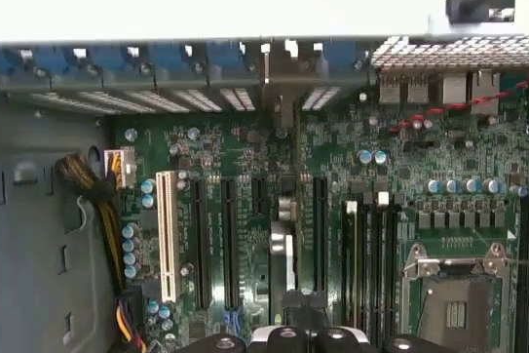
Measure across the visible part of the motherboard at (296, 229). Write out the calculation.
Real size ≈ 27.1 cm
Endpoints: (123, 237), (520, 220)
Apparent size = √((520 - 123)² + (237 - 220)²) = 397 px
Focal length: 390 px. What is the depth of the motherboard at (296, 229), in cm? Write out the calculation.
Distance = focal length · real size / apparent size = 390 · 27.1 / 397 = 26.6 cm
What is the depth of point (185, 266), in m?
0.26
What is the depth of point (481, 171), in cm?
26.1
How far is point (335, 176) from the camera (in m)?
0.26
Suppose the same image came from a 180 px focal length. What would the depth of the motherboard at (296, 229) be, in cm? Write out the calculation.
Distance = focal length · real size / apparent size = 180 · 27.1 / 397 = 12.3 cm
